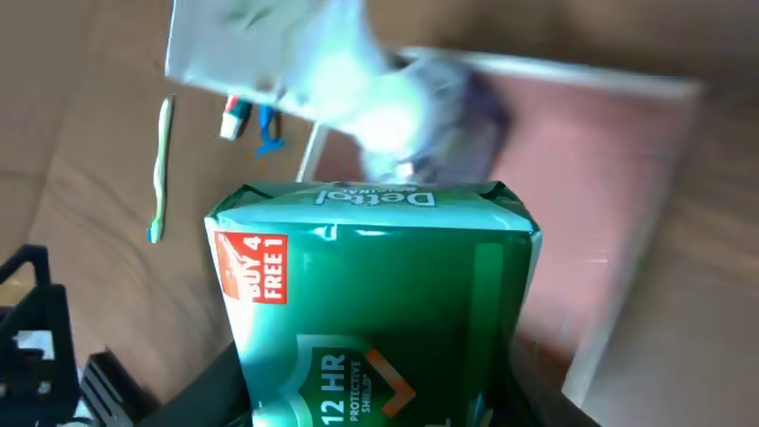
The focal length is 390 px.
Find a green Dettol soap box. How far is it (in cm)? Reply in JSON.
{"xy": [375, 273], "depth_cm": 6.1}
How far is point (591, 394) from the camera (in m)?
0.24
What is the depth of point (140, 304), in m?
0.50
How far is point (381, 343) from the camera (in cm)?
6.5
